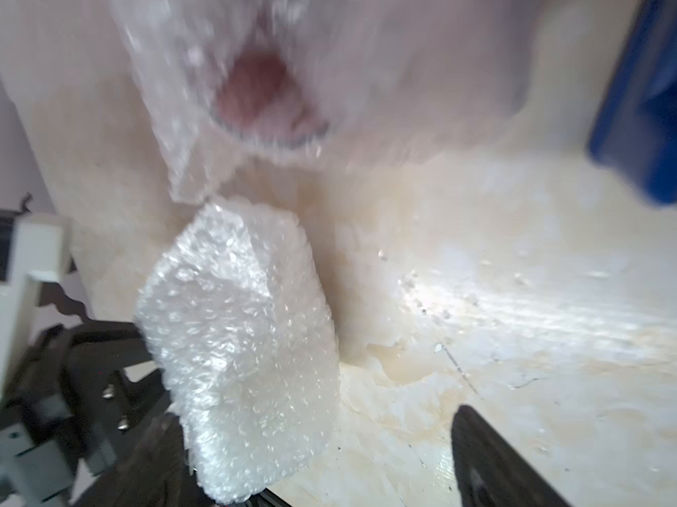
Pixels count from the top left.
The bubble wrap at (234, 320), left or right of the fingertips, and how much?
a: left 38 millimeters b: right 38 millimeters
-> a: left 38 millimeters
Along the approach vector, what's the offset from the TCP to the bubble wrap at (234, 320)?
a: 58 millimeters b: 39 millimeters
-> a: 58 millimeters
